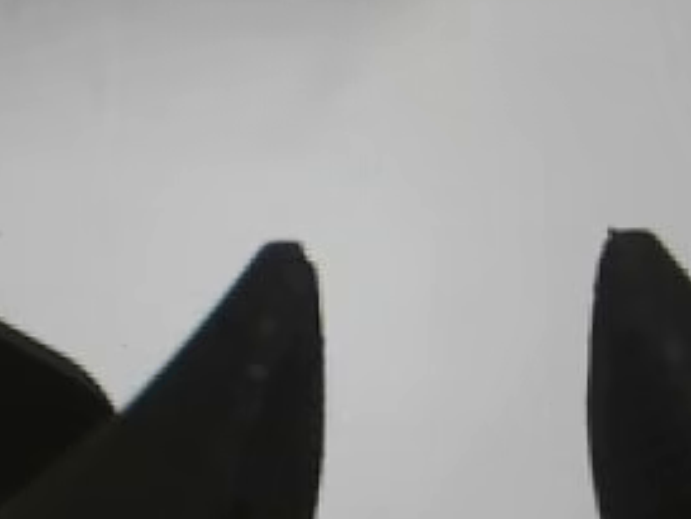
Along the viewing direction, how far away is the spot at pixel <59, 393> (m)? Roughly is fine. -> Approximately 0.39 m.
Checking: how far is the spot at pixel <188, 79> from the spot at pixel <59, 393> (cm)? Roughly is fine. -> I get 11 cm.
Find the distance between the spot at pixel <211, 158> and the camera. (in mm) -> The depth is 402 mm.
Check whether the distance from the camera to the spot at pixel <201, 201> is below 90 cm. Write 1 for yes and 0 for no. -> 1
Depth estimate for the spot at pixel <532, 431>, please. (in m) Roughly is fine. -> It's roughly 0.35 m from the lens.
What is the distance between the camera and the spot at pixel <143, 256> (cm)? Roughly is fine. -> Roughly 39 cm.
